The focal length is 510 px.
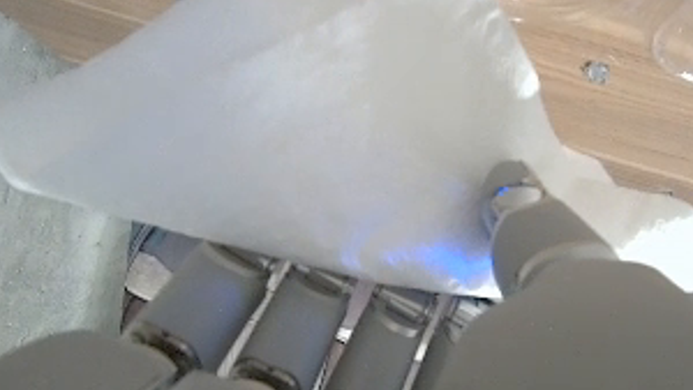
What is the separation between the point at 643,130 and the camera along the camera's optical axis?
0.364 metres

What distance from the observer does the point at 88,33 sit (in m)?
0.556

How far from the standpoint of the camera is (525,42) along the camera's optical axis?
1.015 ft

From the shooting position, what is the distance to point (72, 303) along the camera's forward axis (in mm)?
781

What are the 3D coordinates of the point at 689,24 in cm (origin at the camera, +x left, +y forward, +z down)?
(-17.0, 24.7, -7.8)

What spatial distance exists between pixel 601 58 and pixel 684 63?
0.045 m

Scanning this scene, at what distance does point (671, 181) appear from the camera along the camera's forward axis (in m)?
0.443

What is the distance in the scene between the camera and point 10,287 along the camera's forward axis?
0.662 meters

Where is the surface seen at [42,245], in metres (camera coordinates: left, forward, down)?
(0.366, 0.699, 0.066)

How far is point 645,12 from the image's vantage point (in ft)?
0.822

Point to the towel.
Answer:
(299,114)

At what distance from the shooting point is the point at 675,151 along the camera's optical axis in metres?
0.379
